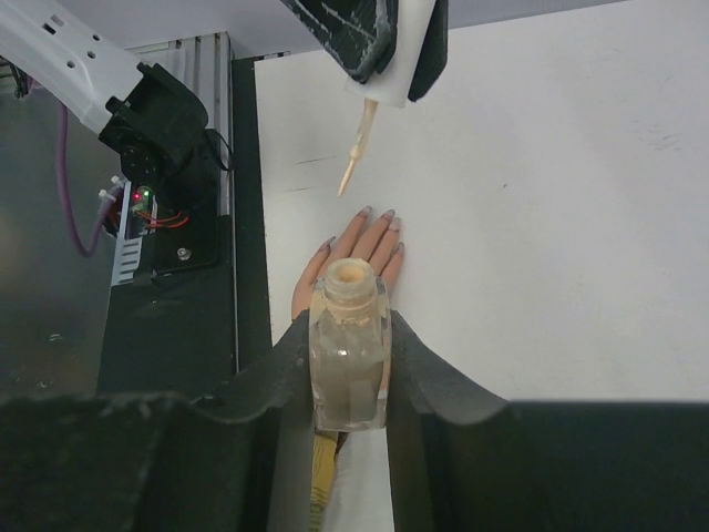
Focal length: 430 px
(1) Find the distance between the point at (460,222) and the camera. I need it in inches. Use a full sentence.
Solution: The point at (460,222) lies at roughly 18.1 in from the camera.
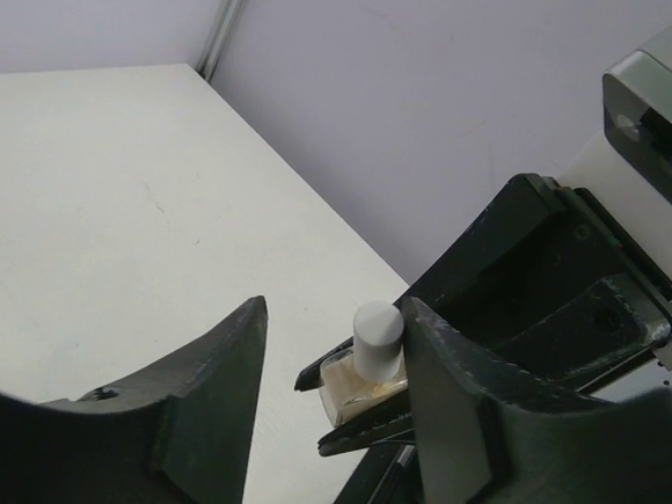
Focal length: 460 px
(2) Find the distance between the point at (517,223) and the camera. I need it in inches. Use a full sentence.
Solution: The point at (517,223) lies at roughly 6.5 in from the camera.
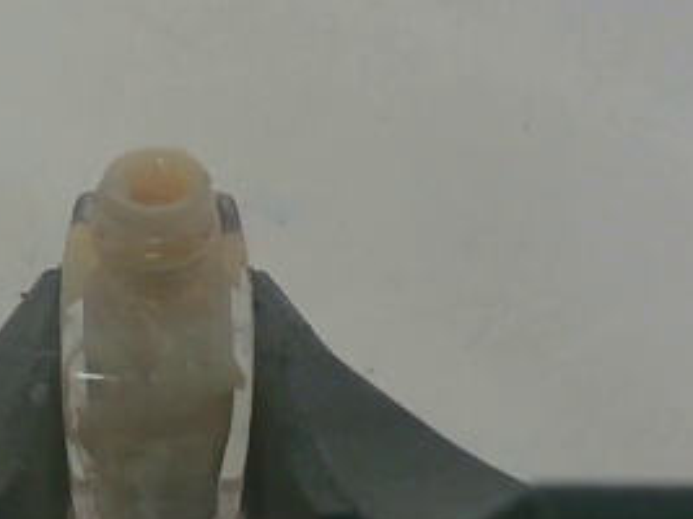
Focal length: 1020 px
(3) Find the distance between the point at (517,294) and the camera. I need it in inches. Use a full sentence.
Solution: The point at (517,294) lies at roughly 18.6 in from the camera.
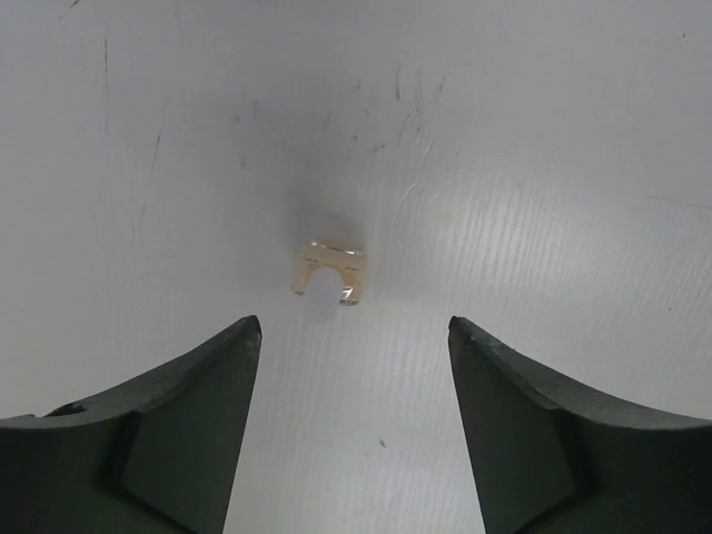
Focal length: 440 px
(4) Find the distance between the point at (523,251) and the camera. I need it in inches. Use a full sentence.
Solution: The point at (523,251) lies at roughly 9.1 in from the camera.
